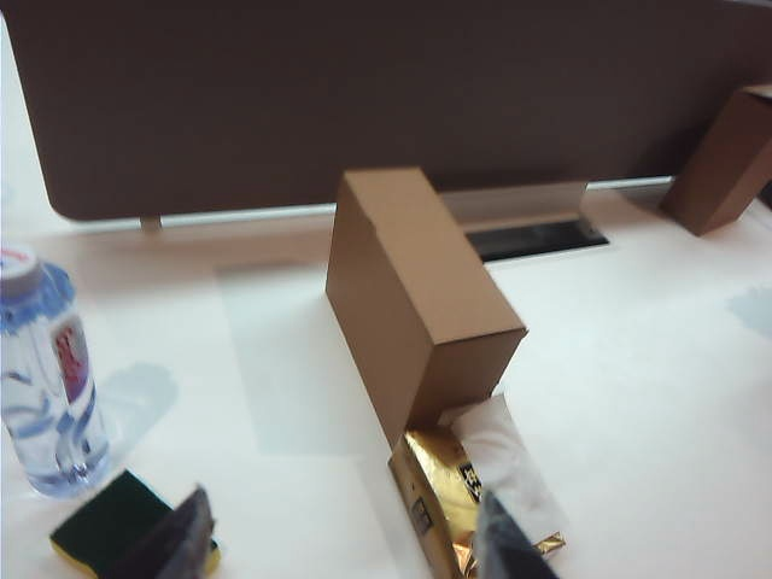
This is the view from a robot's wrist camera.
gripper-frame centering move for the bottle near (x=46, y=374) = 8.5 inches left, 5.4 inches down
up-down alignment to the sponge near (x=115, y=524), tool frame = 11.0 inches down
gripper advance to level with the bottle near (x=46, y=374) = 8.5 inches
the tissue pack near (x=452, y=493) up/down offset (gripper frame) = 11.6 inches down
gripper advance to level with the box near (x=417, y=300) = 12.9 inches
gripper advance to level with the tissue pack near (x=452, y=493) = 10.1 inches
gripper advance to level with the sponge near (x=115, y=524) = 8.4 inches
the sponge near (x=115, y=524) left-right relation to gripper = Left
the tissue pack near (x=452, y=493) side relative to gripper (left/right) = Right
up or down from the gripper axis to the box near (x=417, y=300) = Down
